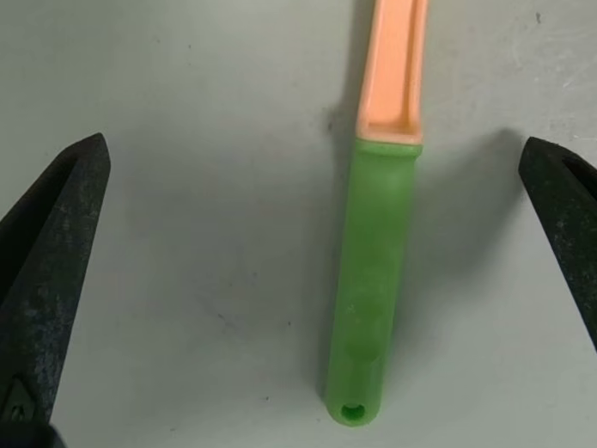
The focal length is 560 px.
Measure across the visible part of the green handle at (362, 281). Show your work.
Physical size ~ 1.4 cm
Endpoints: (339, 278), (396, 287)
Apparent size = sqrt((396 - 339)**2 + (287 - 278)**2) = 58 px
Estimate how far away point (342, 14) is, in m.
0.128
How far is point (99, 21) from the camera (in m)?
0.134
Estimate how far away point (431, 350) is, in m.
0.142
